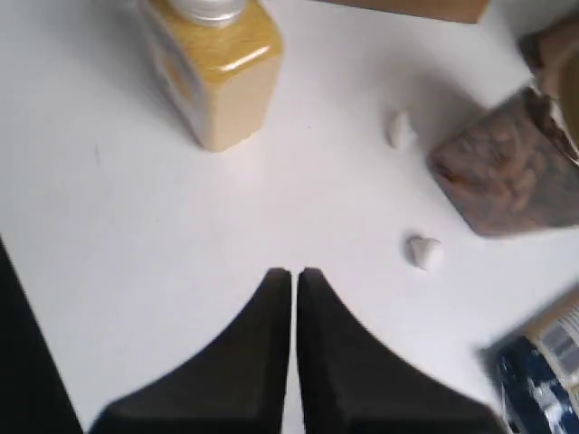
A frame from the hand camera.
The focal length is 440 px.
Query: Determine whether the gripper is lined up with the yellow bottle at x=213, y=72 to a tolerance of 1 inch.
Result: No
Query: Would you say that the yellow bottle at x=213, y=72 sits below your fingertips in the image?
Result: No
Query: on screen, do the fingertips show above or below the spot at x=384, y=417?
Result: Above
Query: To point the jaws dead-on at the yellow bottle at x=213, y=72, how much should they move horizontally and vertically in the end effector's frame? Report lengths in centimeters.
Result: Left: 4.1 centimeters and up: 5.3 centimeters
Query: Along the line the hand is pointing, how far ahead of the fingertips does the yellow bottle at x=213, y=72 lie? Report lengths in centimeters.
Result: 15.2 centimeters
